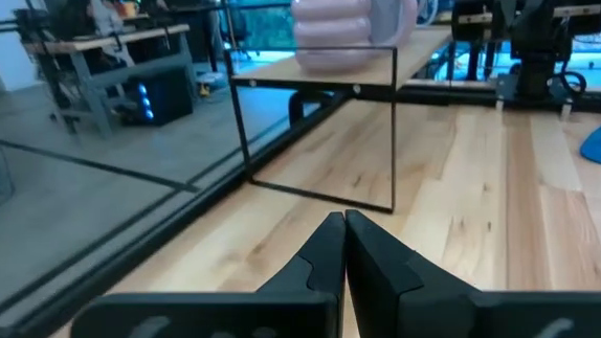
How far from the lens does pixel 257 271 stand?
1.066 feet

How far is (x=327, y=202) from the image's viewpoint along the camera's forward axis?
418 millimetres

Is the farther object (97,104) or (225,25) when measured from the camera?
(225,25)

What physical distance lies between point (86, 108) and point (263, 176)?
3.482 m

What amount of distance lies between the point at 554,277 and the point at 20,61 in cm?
535.4

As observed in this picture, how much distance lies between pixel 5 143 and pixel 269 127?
2559mm

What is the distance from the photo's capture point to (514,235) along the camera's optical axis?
0.331 m

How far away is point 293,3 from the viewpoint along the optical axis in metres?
0.360

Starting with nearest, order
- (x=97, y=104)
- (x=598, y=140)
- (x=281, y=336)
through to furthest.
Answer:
(x=281, y=336), (x=598, y=140), (x=97, y=104)

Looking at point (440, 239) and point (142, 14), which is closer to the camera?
point (440, 239)

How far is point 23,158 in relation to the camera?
2955mm

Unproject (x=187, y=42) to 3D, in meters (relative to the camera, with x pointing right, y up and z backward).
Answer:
(-1.234, 1.393, -3.745)

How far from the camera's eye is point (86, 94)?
2989mm

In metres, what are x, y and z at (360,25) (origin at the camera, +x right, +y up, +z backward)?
(0.064, 0.151, -0.354)

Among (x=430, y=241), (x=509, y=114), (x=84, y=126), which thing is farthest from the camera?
(x=84, y=126)

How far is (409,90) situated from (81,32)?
3.370 m

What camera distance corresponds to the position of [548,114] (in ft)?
1.952

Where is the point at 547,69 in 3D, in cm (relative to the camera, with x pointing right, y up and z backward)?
(43.9, 17.7, -58.4)

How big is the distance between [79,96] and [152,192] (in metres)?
1.716

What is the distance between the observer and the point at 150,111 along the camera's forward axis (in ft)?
10.692

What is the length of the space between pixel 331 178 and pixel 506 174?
9.01 inches

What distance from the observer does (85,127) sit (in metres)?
3.563
